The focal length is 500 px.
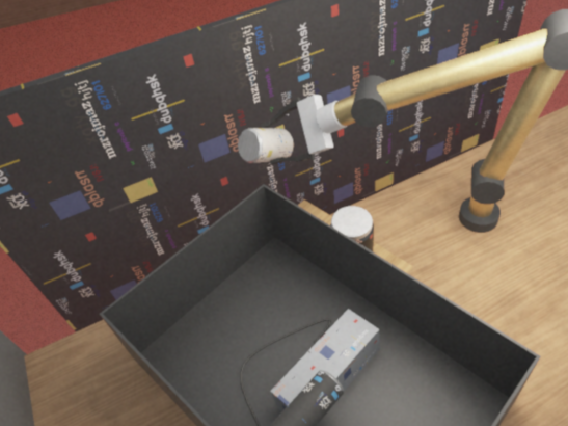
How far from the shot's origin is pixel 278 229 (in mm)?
1127

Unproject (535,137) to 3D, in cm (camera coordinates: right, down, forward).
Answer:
(66.1, -19.8, 129.3)

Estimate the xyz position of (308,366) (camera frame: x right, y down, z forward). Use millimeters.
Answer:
(44, 267, 873)

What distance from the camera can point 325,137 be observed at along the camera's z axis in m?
1.015

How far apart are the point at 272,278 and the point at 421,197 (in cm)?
41.3

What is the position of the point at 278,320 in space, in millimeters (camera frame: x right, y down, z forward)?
(-10, 219, 1022)

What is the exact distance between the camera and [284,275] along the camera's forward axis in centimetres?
109.4

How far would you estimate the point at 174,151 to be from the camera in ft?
4.341

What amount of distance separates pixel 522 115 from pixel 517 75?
190.3 cm

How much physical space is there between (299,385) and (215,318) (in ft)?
0.876

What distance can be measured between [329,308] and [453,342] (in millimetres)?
256

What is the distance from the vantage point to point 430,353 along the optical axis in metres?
0.932

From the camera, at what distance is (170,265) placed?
0.955m

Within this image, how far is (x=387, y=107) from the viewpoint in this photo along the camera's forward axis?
920mm

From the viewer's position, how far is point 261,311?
41.02 inches

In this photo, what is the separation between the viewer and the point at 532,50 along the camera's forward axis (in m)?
0.791
